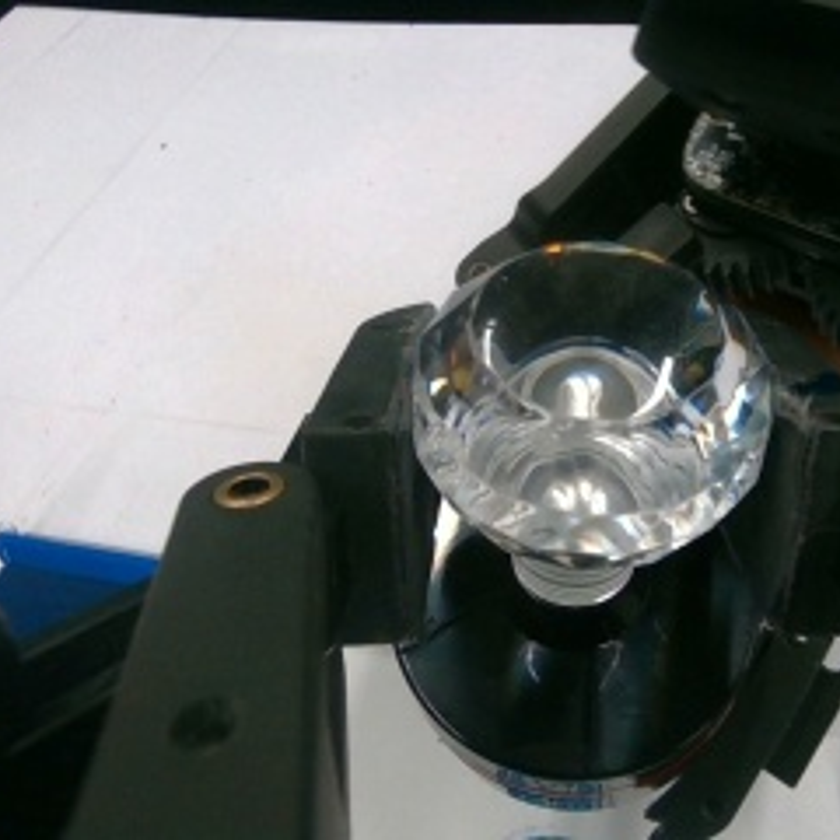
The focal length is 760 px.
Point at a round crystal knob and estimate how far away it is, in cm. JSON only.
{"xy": [572, 484], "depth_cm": 7.9}
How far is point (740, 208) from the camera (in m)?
0.122
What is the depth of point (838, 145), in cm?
9.6
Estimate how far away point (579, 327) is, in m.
0.087
